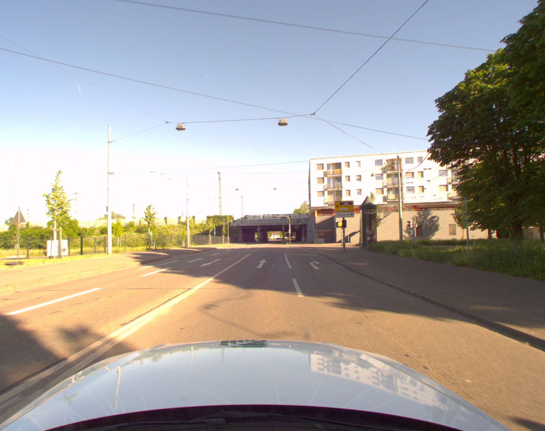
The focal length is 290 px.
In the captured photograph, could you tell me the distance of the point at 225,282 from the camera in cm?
902

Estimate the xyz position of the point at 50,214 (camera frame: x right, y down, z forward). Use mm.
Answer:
(-14994, -79, 17588)

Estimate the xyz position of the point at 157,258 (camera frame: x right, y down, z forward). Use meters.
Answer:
(-8.54, 3.11, 20.08)

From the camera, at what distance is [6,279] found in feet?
30.4

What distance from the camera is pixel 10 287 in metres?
8.28

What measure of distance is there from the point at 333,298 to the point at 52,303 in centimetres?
662

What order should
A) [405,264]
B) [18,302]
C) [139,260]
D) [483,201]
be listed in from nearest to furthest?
[18,302], [405,264], [139,260], [483,201]

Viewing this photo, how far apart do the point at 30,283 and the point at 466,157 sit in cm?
2690

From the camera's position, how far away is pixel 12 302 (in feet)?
20.9

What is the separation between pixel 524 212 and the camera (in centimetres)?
1975

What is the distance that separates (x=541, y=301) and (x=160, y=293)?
27.8 ft

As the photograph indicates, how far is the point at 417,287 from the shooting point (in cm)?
826

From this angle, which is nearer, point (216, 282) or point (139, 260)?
point (216, 282)

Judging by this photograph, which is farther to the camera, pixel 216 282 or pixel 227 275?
pixel 227 275

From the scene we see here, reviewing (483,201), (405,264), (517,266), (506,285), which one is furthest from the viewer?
(483,201)

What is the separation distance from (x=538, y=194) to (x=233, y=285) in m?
18.4

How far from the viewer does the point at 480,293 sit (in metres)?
7.23

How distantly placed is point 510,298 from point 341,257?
13609 millimetres

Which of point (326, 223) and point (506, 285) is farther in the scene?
point (326, 223)

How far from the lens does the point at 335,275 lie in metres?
11.4

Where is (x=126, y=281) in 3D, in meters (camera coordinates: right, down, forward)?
(-5.14, 2.28, 9.39)

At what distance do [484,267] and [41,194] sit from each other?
23.9 metres

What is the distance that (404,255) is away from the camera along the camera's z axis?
19077 millimetres
